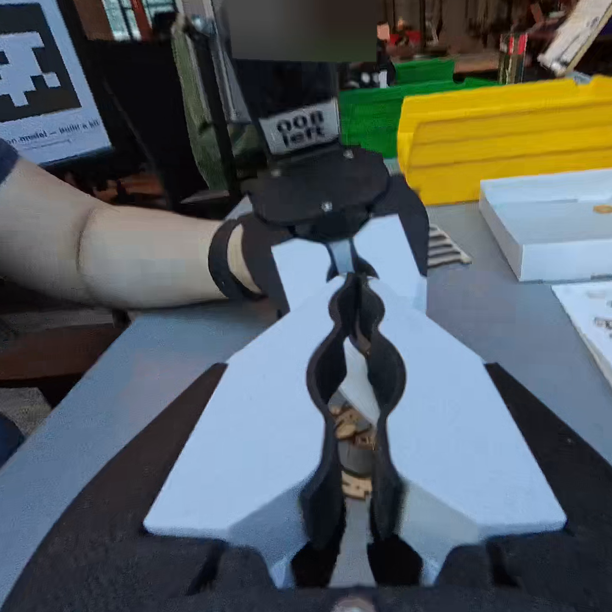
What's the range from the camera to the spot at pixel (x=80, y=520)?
6.9 cm
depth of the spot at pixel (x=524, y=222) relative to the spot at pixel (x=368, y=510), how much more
24.3 cm
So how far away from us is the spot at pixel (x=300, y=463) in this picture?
7.4 cm
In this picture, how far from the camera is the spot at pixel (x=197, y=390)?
9.2 cm
